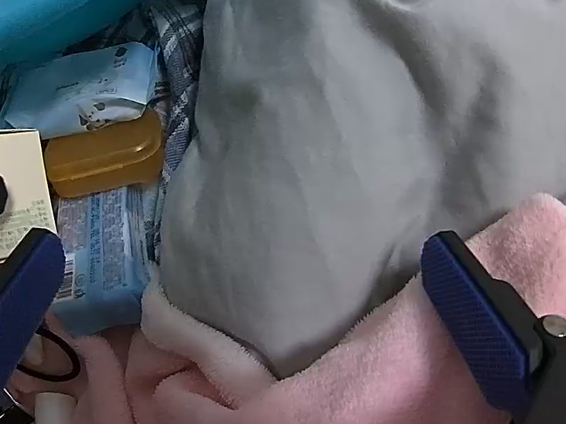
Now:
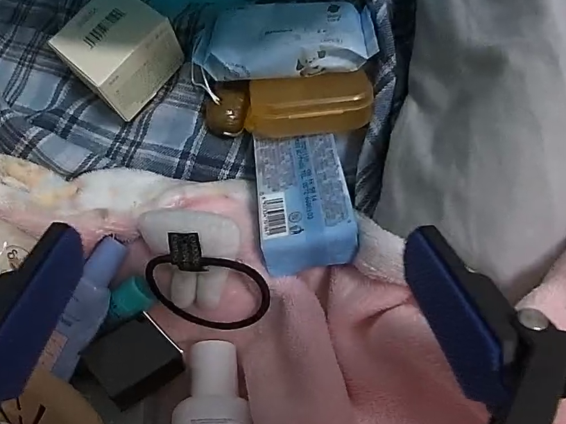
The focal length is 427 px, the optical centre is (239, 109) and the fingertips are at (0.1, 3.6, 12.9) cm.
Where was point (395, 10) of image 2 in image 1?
[198, 39]
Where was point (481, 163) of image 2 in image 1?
[231, 225]
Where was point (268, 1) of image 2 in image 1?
[72, 52]
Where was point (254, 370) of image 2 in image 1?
[74, 423]
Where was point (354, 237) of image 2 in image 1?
[133, 300]
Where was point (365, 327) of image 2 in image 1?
[151, 390]
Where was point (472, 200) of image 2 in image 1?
[225, 266]
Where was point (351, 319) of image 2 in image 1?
[139, 381]
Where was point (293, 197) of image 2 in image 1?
[81, 259]
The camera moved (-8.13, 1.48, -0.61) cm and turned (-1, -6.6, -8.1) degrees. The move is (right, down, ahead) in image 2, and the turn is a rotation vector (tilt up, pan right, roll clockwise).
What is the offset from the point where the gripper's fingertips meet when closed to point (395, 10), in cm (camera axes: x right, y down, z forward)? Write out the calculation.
In image 1: (198, 39)
Lens distortion: too large to triangulate
Depth ≈ 22.0 cm
Right of the camera ≈ 8.6 cm
Down from the camera ≈ -5.5 cm
From the fingertips = (right, down, depth) - fingertips = (8.6, -5.5, 22.0) - (0.1, 3.6, 12.9) = (8.5, -9.1, 9.1) cm
Between the fingers? no
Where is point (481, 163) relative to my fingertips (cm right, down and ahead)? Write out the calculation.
In image 1: (231, 225)
Lens distortion: too large to triangulate
Depth ≈ 13.9 cm
Right of the camera ≈ 8.9 cm
Down from the camera ≈ 2.0 cm
From the fingertips = (right, down, depth) - fingertips = (8.9, 2.0, 13.9) - (0.1, 3.6, 12.9) = (8.8, -1.6, 1.0) cm
Between the fingers? no
